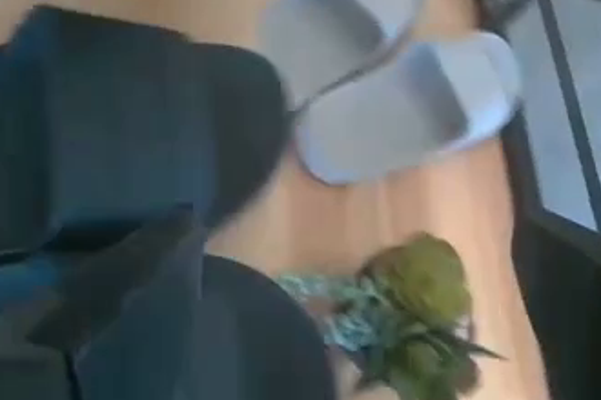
1. What planar nudge makes the fingers point straight at the small green potted plant (cm)? Answer in a sentence.
To point right at the small green potted plant, I need to shift 5.4 cm right and 19.1 cm down.
2. Which way is the grey-white slide at pixel [427, 104] from the fingertips, left or right, and how far (cm)? Answer in a sentence.
The sideways correction needed to align the end effector with the grey-white slide at pixel [427, 104] is 10.5 cm right.
3. how far do the fingers have to go forward to get to the small green potted plant
Report lengths in cm. Answer in a sentence.
The forward offset of the small green potted plant from the gripper's fingertips along the gripper's axis is 23.1 cm.
4. How far is the wood grain in front of your fingers, counting only the gripper's forward direction (cm)? Answer in a sentence.
Projected onto the approach axis, the distance from the fingertips to the wood grain comes to 33.3 cm.
